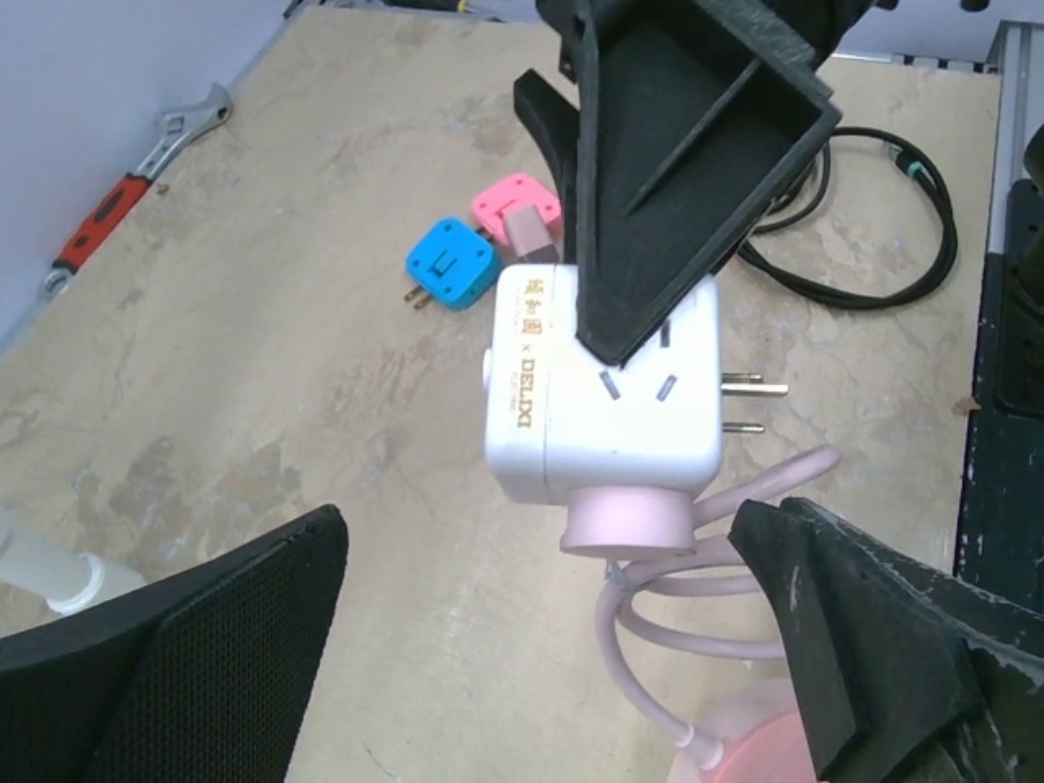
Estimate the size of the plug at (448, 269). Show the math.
Physical size ≈ 7.1 cm
Edges: (415, 307), (478, 237)
Size in pixels = sqrt((478 - 415)^2 + (307 - 237)^2) = 94 px
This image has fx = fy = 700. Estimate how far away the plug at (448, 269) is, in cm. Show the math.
Distance from the camera = focal length * physical size / size in pixels = 700 * 7.1 / 94 = 52.9 cm
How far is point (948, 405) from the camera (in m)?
0.441
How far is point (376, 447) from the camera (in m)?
0.470
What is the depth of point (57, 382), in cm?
52.8
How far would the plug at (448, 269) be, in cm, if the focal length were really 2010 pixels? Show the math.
Distance from the camera = focal length * physical size / size in pixels = 2010 * 7.1 / 94 = 151.8 cm
